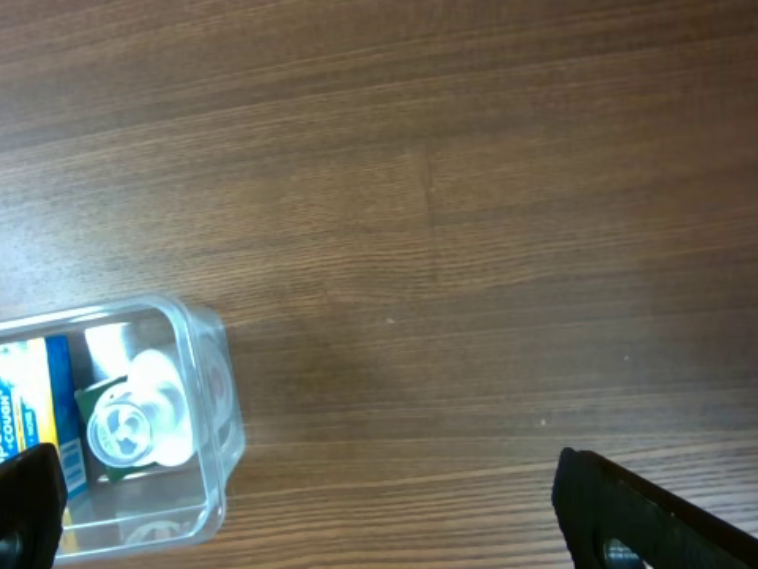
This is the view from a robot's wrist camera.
jaw tip to the container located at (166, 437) distance (centimetres): 26.4
